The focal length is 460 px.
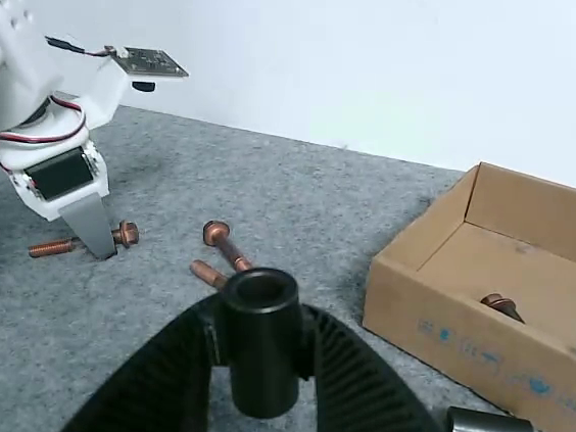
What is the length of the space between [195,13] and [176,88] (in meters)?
0.09

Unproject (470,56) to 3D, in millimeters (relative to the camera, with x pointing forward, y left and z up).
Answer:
(393, -154, 135)

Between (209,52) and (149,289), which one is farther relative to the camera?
(209,52)

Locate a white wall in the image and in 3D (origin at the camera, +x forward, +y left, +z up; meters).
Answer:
(378, 56), at (0.425, -0.083, 0.146)

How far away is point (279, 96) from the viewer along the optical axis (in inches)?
19.24

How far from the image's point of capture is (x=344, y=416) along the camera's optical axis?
0.09 m

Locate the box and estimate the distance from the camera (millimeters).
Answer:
(481, 353), 219 millimeters

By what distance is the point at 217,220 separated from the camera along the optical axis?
36.9 cm

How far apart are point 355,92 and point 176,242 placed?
0.23m

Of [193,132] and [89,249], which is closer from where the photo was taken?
[89,249]

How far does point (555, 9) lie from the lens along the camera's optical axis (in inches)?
13.84

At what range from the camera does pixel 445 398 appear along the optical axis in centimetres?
23.1

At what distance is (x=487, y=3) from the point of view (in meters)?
0.37

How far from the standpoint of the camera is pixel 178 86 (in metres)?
0.54

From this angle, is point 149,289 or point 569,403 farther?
point 149,289

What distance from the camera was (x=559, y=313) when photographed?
0.28 meters

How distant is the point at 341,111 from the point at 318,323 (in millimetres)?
374

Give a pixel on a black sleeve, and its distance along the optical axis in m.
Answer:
(257, 389), 0.119 m

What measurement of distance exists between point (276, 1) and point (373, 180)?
193mm

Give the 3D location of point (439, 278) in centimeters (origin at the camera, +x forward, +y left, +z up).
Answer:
(30.6, -10.1, -4.1)
